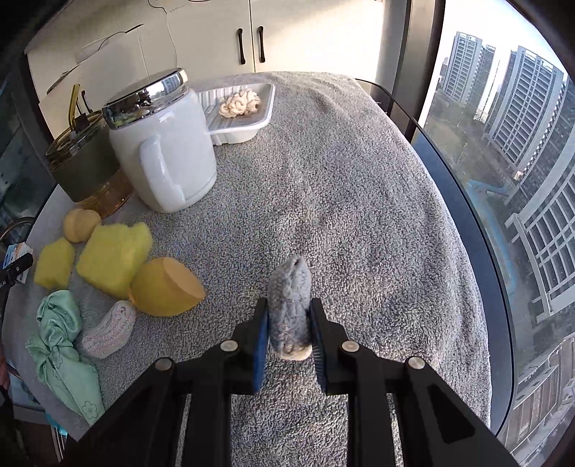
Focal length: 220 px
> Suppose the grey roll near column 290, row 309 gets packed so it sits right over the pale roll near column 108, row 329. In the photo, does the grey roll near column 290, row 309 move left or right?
left
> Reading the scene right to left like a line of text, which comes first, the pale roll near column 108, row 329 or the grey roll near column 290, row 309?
the grey roll
